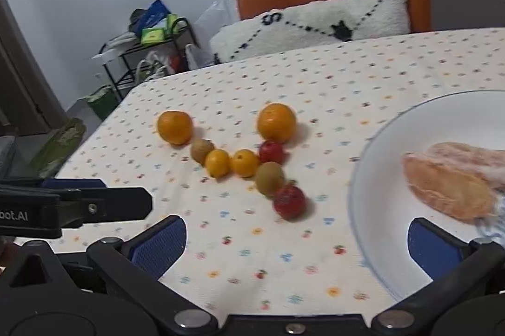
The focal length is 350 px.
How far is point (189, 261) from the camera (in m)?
0.250
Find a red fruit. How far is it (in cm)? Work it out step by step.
Pixel: (289, 200)
Edges: (278, 190), (303, 215)
Size in the image = √((303 − 278)² + (215 − 190)²) = 35 px
Actual size ≈ 2.7 cm
Distance from the camera = focal length × actual size / size in the image = 350 × 2.7 / 35 = 27.0 cm
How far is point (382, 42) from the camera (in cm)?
46.8
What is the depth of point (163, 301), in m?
0.060
